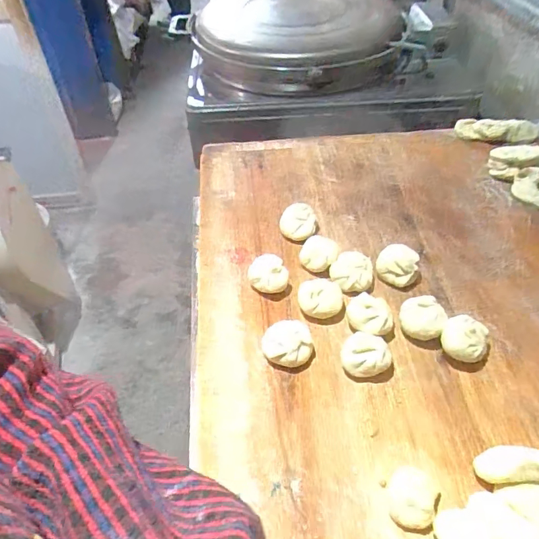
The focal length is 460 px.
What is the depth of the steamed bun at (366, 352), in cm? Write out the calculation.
Opposite edges: (339, 355), (391, 355)
Actual size ≈ 5.5 cm
Size in the image = 391 - 339 = 52 px
Distance from the camera = focal length · actual size / size in the image = 460 · 5.5 / 52 = 48.7 cm
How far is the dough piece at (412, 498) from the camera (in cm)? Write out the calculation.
Opposite edges: (412, 466), (412, 531)
Actual size ≈ 5.6 cm
Size in the image = 531 - 466 = 65 px
Distance from the camera = focal length · actual size / size in the image = 460 · 5.6 / 65 = 39.6 cm
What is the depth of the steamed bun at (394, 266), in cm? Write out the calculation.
Opposite edges: (397, 243), (397, 288)
Actual size ≈ 5.6 cm
Size in the image = 288 - 243 = 45 px
Distance from the camera = focal length · actual size / size in the image = 460 · 5.6 / 45 = 57.2 cm
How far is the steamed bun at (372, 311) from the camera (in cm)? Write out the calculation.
Opposite edges: (345, 314), (392, 314)
Actual size ≈ 5.4 cm
Size in the image = 392 - 345 = 47 px
Distance from the camera = focal length · actual size / size in the image = 460 · 5.4 / 47 = 52.9 cm
